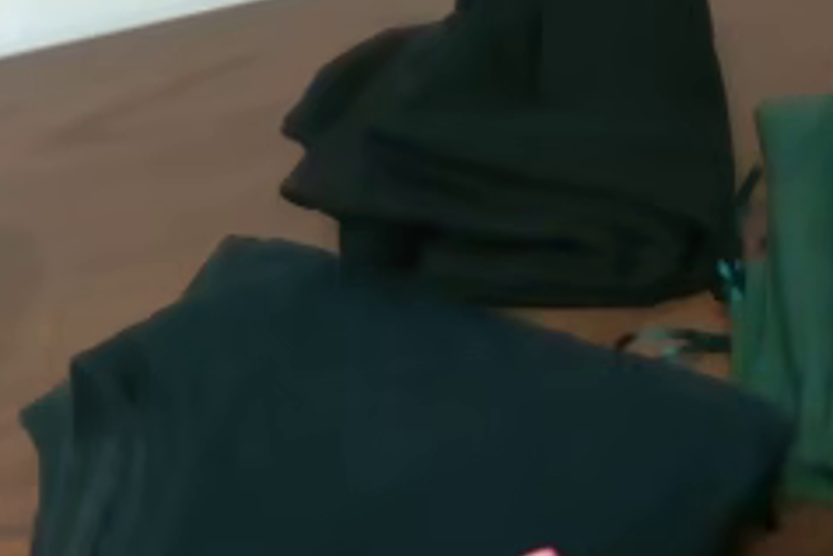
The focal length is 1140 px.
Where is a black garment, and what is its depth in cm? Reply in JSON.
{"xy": [516, 166], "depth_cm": 34.3}
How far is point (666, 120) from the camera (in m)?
0.364
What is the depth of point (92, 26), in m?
0.617
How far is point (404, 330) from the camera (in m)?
0.319
